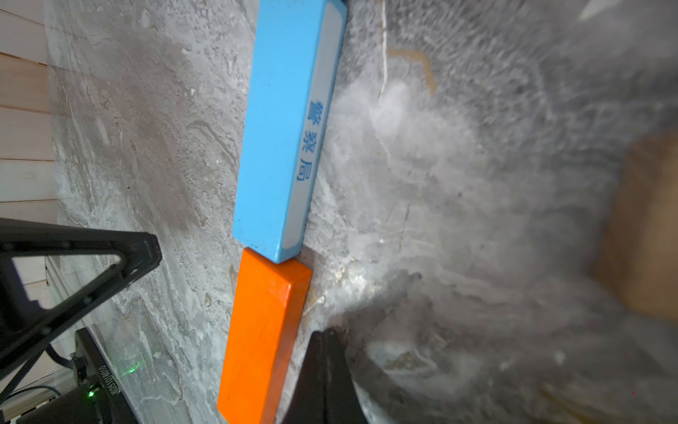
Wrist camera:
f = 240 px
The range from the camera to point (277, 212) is 8.6 cm.
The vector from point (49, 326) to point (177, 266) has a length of 6.3 cm.
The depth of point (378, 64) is 7.6 cm.
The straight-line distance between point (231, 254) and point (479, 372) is 11.4 cm.
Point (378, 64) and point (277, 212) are 5.7 cm apart.
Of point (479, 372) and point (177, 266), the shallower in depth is point (479, 372).
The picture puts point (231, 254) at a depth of 12.7 cm.
